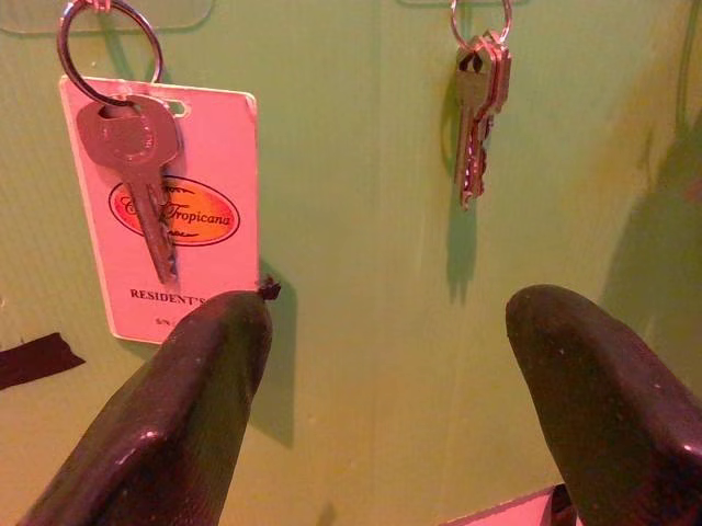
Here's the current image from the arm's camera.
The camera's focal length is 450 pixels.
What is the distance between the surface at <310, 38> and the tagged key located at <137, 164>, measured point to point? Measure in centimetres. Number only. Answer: 6.1
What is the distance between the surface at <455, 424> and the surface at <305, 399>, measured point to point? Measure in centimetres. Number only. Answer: 9.0
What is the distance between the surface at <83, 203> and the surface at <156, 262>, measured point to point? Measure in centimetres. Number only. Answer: 2.6
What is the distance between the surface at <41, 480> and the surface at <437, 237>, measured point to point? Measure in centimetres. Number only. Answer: 17.6
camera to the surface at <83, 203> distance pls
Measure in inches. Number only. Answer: 5.0
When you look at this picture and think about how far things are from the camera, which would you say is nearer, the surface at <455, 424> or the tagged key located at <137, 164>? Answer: tagged key located at <137, 164>
